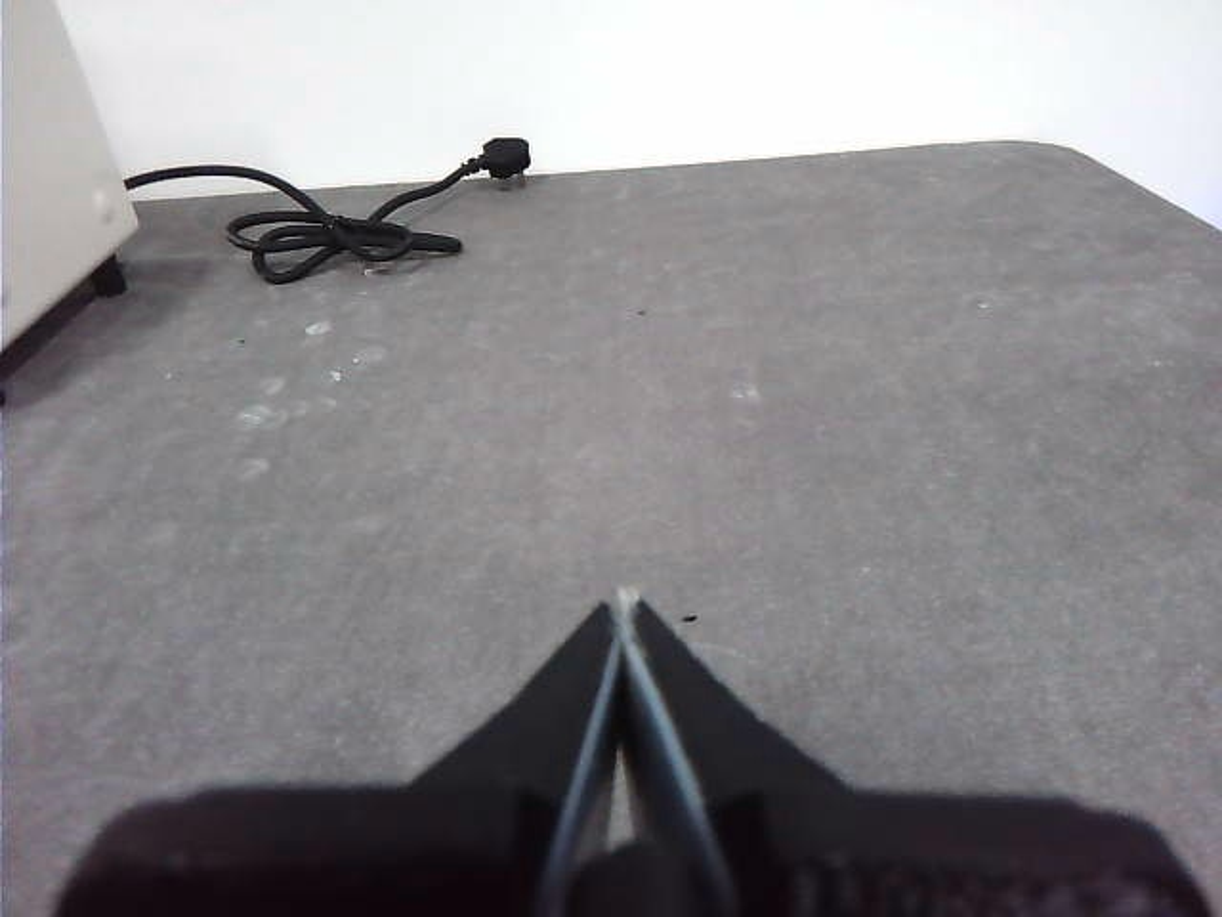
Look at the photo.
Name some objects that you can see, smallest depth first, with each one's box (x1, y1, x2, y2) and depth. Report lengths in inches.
white appliance: [0, 0, 137, 350]; 18.7 in
black power cord: [124, 138, 531, 285]; 22.1 in

